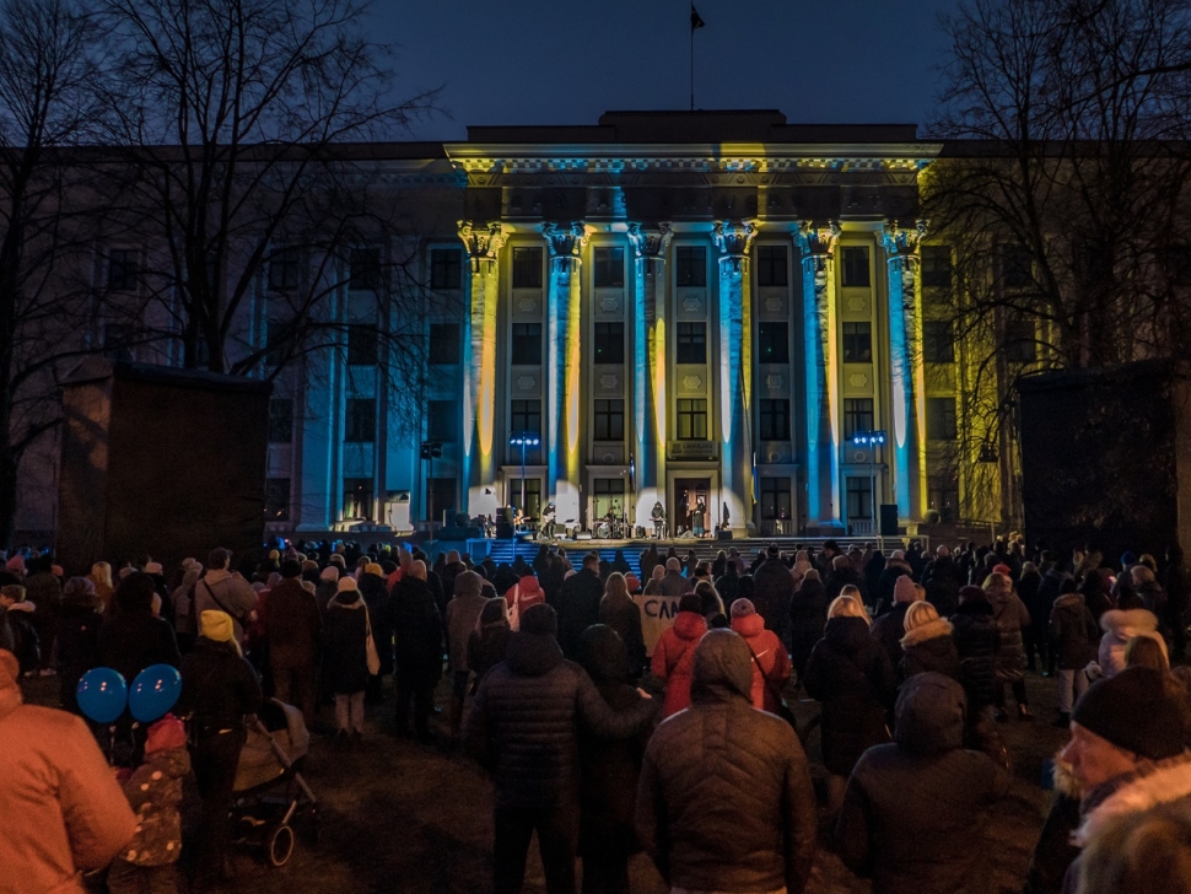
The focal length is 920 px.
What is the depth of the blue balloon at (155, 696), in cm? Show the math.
Endpoints: (152, 665), (152, 722)
Real size ≈ 32.7 cm
Apparent size = 722 − 665 = 57 px
Distance = focal length × real size / apparent size = 920 × 32.7 / 57 = 527.8 cm
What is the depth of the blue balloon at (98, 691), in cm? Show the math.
Endpoints: (101, 666), (101, 723)
Real size ≈ 32.8 cm
Apparent size = 723 − 666 = 57 px
Distance = focal length × real size / apparent size = 920 × 32.8 / 57 = 529.4 cm
